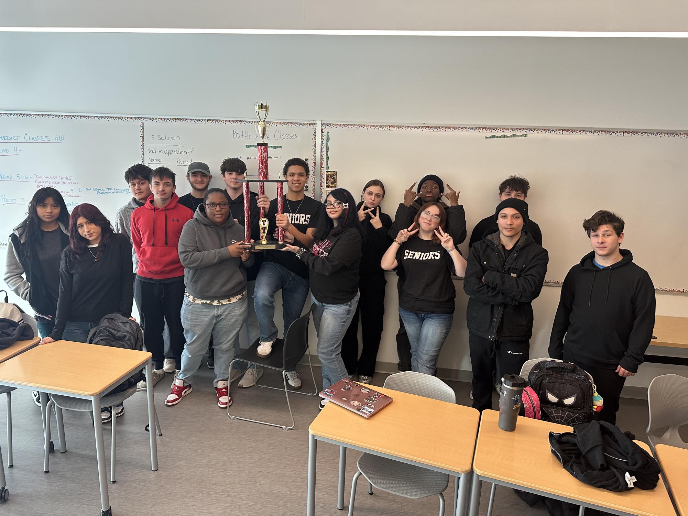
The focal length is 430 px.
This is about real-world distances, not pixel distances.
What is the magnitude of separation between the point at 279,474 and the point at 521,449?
1499mm

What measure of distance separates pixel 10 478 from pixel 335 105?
3.38 meters

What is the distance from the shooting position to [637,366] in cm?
246

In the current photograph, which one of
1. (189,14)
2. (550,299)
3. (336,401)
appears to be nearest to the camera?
(336,401)

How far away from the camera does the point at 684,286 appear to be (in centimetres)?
348

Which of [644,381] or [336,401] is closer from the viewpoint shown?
[336,401]

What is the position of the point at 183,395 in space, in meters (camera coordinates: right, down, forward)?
(-1.27, 1.09, 3.42)

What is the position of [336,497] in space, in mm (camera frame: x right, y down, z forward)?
(-43, 1369, 2463)

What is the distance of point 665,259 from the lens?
11.4 ft

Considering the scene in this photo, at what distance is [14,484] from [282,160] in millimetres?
2859

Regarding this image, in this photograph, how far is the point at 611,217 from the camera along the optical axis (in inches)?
96.0

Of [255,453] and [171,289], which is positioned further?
[171,289]

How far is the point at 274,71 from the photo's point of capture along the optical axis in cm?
371

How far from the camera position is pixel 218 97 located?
3.82 metres

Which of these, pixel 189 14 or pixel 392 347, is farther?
pixel 392 347

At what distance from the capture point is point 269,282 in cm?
351

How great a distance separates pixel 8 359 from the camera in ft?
7.89

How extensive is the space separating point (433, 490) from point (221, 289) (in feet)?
6.46

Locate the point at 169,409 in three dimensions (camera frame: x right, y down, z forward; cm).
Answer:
(-131, 114, 325)

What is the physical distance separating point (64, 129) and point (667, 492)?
4973 millimetres

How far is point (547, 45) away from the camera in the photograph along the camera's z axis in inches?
132

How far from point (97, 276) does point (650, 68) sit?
426 cm

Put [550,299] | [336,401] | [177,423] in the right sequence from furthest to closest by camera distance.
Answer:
[550,299], [177,423], [336,401]
